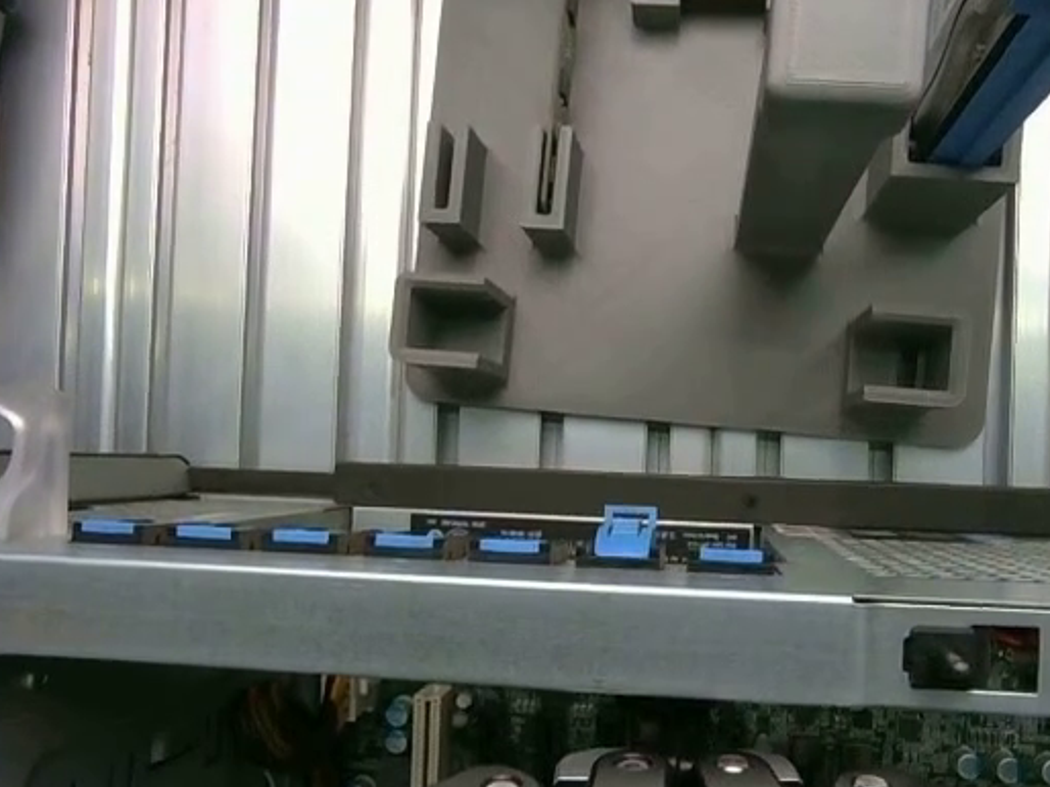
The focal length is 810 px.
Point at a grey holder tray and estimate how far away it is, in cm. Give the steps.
Location: (607, 125)
Endpoints: (425, 163), (1002, 237)
Span in the image = sqrt((1002 - 425)^2 + (237 - 163)^2) = 582 px
Physical span ≈ 20.6 cm
Depth = focal length * physical span / span in the image = 810 * 20.6 / 582 = 28.7 cm
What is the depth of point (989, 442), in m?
0.28
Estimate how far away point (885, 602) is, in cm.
12.4
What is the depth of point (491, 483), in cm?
28.6
